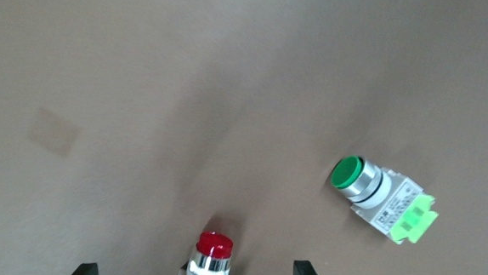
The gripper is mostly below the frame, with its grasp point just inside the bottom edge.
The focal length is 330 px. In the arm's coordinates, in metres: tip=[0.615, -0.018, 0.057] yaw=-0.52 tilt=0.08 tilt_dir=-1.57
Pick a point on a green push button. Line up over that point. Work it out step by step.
Green push button: pixel (378, 197)
Spot straight below the gripper: (199, 219)
Gap right in the picture ~ 0.113 m
Gap up in the picture ~ 0.021 m
Picture right, in the arm's axes = (cos(yaw), sin(yaw)) = (cos(-0.52), sin(-0.52)) = (0.868, -0.497)
Picture up, in the arm's axes = (-sin(yaw), cos(yaw)) = (0.497, 0.868)
Move = gap right * picture right + gap up * picture up = 0.113 * (0.868, -0.497) + 0.021 * (0.497, 0.868) = (0.109, -0.038) m
Goal = tip + move = (0.615, -0.018) + (0.109, -0.038) = (0.724, -0.056) m
Length of the move = sqrt(0.109**2 + (-0.038)**2) = 0.115 m
Already lined up (within 0.02 m)? 0.115 >= 0.02, so no
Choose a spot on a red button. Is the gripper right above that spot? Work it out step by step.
Red button: pixel (212, 273)
Spot straight below the gripper: (199, 219)
Gap right in the picture ~ 0.007 m
Gap up in the picture ~ -0.026 m
Picture right, in the arm's axes = (cos(yaw), sin(yaw)) = (cos(-0.52), sin(-0.52)) = (0.868, -0.497)
Picture up, in the arm's axes = (-sin(yaw), cos(yaw)) = (0.497, 0.868)
Move = gap right * picture right + gap up * picture up = 0.007 * (0.868, -0.497) + (-0.026) * (0.497, 0.868) = (-0.007, -0.026) m
Goal = tip + move = (0.615, -0.018) + (-0.007, -0.026) = (0.608, -0.044) m
Length of the move = sqrt((-0.007)**2 + (-0.026)**2) = 0.027 m
Lined up (within 0.02 m)? 0.027 >= 0.02, so no
